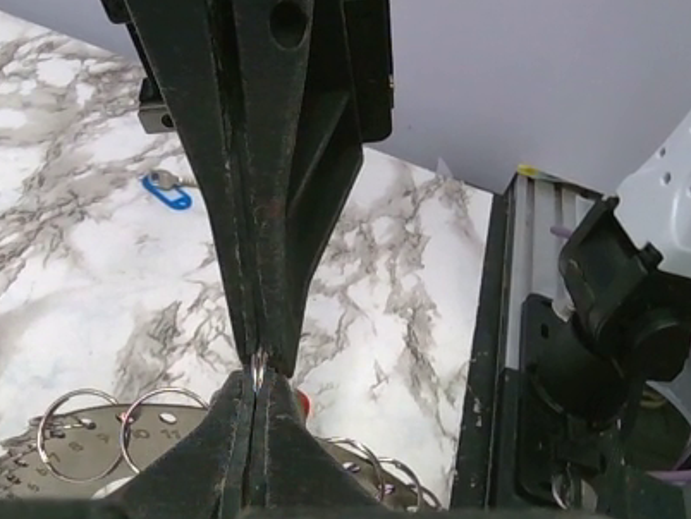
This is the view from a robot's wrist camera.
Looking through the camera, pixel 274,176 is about 6 inches away.
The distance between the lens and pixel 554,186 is 29 inches.
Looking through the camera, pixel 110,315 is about 17 inches away.
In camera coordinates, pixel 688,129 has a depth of 15 inches.
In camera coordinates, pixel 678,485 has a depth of 18 inches.
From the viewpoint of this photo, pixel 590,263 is 16 inches away.
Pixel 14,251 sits 17 inches from the camera.
